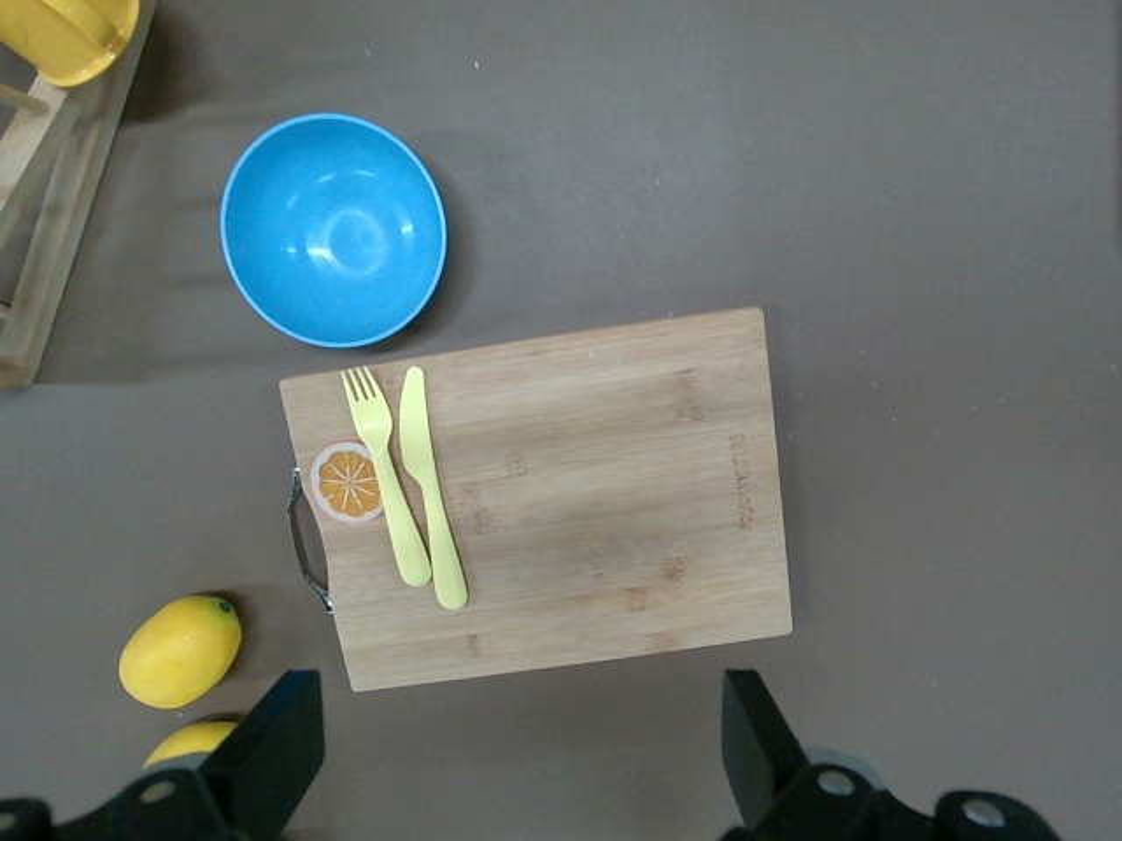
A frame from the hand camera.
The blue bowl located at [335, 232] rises 0.049m from the table.
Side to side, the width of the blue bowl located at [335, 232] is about 0.134m.
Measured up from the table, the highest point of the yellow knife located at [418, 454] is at 0.018m.
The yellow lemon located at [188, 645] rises 0.058m from the table.
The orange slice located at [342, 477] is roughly 0.047m across.
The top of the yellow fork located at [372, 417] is 0.020m above the table.
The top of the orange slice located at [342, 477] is 0.018m above the table.
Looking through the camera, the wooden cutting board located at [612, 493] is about 0.473m away.
